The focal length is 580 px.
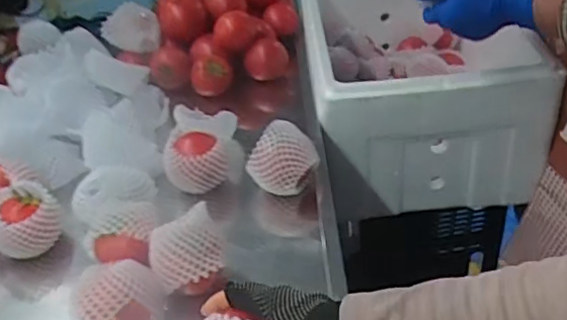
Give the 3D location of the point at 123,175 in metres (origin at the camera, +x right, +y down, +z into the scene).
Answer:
(-0.207, 0.020, 0.752)

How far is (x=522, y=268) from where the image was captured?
43.1cm

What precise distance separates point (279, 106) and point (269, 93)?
34 mm

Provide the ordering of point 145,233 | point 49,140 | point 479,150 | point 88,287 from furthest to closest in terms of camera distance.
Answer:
point 479,150, point 49,140, point 145,233, point 88,287

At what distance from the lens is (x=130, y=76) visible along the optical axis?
0.899 metres

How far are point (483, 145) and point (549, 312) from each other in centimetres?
55.1

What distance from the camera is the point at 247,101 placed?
101.4 centimetres

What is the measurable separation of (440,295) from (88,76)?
66.0cm

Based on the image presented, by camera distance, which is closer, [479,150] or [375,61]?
[479,150]

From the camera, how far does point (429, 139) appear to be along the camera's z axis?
905 mm

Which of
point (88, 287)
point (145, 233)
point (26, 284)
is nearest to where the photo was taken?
point (88, 287)

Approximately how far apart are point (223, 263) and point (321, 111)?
1.046ft

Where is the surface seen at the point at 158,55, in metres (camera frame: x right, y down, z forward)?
(-0.208, -0.174, 0.972)

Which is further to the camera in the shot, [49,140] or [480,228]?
[480,228]

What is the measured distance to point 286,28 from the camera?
1079mm

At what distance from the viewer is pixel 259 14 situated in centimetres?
106.4

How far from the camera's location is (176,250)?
613 mm

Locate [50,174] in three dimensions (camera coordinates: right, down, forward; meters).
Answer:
(-0.331, 0.021, 0.829)

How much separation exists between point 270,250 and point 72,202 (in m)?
0.270

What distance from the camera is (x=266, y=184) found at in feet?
2.475

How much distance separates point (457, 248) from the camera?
1.230 meters

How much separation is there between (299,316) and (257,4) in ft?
2.276

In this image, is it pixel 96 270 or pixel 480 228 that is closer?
pixel 96 270
